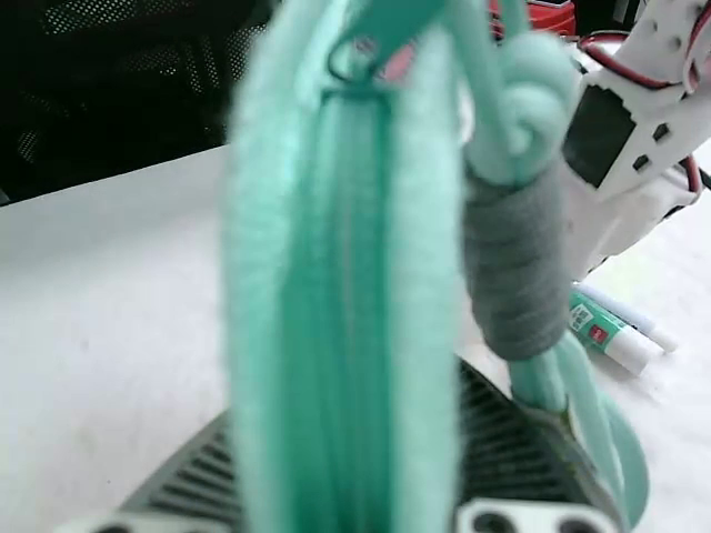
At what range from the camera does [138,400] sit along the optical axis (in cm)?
32.5

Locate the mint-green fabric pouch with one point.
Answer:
(333, 278)

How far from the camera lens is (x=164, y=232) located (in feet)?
1.445

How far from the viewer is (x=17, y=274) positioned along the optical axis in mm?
420

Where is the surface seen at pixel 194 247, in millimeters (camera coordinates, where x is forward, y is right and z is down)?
(425, -137, -21)

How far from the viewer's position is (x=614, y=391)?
0.968 feet

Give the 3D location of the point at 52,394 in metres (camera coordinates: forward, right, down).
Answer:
(0.335, -0.203, 0.082)

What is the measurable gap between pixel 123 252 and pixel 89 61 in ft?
1.080

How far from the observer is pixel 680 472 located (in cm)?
25.9

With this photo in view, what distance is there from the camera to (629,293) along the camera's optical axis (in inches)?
13.52

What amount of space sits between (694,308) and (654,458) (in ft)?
0.382

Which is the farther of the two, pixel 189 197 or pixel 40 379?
pixel 189 197

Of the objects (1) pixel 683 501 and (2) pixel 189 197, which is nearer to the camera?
(1) pixel 683 501

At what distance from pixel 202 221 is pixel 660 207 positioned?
35.2 centimetres

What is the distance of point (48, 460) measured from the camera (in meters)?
0.303

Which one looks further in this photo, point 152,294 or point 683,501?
point 152,294

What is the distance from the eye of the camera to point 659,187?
223mm

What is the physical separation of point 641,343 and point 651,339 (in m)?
0.020
